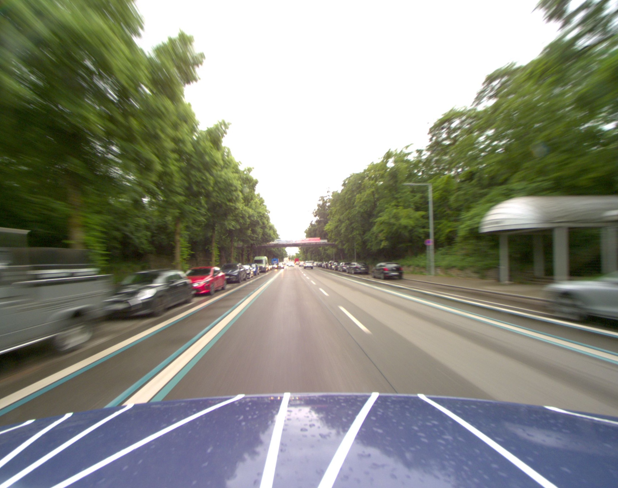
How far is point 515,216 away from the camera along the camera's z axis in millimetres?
13070

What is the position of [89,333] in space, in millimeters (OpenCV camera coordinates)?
(-4350, 1767, 4692)

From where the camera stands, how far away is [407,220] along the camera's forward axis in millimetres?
27148

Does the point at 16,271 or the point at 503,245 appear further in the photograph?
the point at 503,245

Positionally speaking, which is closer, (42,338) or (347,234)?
(42,338)

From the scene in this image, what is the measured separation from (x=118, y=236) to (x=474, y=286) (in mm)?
22274

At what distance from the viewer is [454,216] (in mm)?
27853

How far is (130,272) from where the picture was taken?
18856 mm

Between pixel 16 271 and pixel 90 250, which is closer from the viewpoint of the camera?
pixel 16 271

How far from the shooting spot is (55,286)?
417 centimetres

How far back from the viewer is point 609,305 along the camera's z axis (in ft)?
20.3

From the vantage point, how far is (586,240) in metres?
17.1

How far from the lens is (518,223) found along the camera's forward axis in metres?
12.9

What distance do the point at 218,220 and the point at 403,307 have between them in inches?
746

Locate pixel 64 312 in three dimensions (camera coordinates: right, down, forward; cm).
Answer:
(-478, 134, 463)

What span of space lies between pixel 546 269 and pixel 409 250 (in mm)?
16568

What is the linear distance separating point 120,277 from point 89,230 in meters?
10.2

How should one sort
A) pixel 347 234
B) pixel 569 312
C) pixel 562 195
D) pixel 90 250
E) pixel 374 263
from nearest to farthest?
pixel 569 312 < pixel 90 250 < pixel 562 195 < pixel 347 234 < pixel 374 263

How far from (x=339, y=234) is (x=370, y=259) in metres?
9.51

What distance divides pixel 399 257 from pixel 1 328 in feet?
124

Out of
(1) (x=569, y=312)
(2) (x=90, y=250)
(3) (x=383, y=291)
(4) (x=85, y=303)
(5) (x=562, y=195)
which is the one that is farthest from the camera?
(5) (x=562, y=195)

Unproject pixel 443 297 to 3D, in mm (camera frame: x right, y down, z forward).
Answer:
(6123, 2481, 12432)

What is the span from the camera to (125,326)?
6.85m
